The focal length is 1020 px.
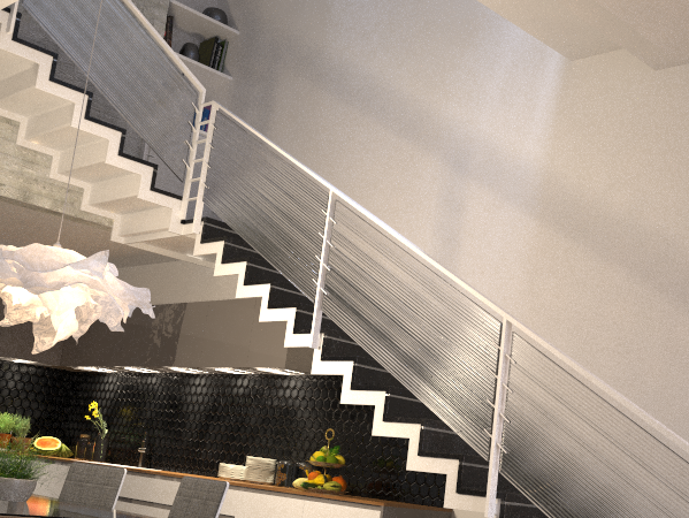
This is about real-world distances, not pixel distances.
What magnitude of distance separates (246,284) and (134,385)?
113 inches

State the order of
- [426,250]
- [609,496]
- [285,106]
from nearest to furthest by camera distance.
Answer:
[609,496] < [426,250] < [285,106]

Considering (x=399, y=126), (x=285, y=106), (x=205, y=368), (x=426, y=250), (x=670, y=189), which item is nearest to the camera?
(x=670, y=189)

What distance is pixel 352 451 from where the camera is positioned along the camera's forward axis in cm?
702

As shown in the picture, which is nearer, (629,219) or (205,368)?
(629,219)

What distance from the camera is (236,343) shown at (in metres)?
7.72

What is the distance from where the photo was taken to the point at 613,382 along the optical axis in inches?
222

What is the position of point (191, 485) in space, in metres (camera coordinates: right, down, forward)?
(-0.81, 1.20, 5.44)

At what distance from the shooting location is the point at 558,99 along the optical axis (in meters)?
6.43

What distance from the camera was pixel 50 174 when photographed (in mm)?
7834

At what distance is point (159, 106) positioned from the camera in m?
7.50

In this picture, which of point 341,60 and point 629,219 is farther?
point 341,60

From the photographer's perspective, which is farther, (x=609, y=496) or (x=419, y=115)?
(x=419, y=115)

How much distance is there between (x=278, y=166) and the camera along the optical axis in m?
6.83

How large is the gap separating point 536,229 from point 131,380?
452 centimetres

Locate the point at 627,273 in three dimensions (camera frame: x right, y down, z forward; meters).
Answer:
(1.62, 0.08, 5.74)

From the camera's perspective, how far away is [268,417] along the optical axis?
7.78 metres

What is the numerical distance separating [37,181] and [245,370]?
210 centimetres

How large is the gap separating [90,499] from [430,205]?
9.64 ft

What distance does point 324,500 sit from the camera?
628 cm

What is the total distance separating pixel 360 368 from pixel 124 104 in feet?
9.04

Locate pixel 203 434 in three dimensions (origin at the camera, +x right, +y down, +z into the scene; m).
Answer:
(-1.15, 1.43, 8.34)

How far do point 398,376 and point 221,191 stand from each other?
2347 millimetres
